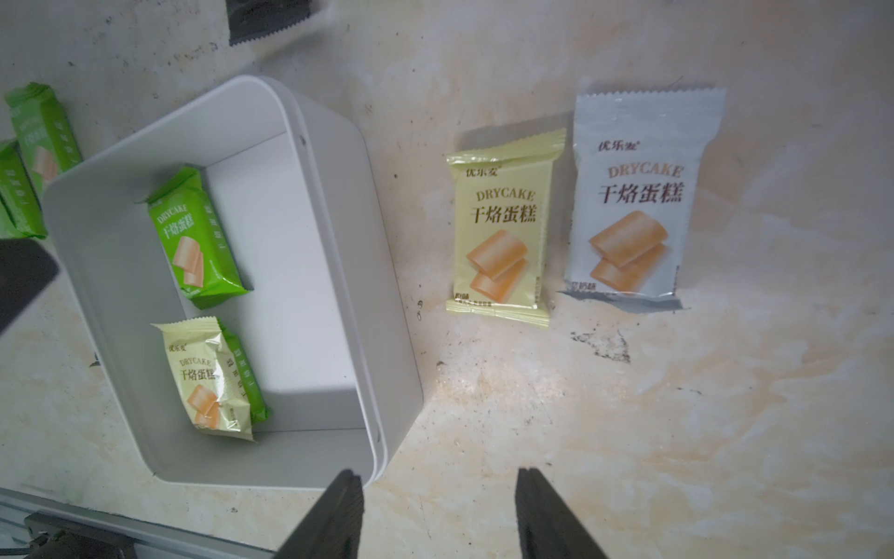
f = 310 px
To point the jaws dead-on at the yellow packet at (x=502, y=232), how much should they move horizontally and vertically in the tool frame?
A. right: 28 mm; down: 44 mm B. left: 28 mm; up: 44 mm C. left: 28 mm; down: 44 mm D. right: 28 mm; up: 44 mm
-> D. right: 28 mm; up: 44 mm
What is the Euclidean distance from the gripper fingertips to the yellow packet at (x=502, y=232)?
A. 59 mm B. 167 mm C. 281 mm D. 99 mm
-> D. 99 mm
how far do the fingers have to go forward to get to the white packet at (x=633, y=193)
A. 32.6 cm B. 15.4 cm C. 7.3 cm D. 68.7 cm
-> C. 7.3 cm
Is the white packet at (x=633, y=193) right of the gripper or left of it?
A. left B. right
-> B. right
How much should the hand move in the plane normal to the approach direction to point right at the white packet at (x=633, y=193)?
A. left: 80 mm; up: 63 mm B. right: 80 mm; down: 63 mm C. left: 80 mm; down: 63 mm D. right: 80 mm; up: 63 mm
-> D. right: 80 mm; up: 63 mm
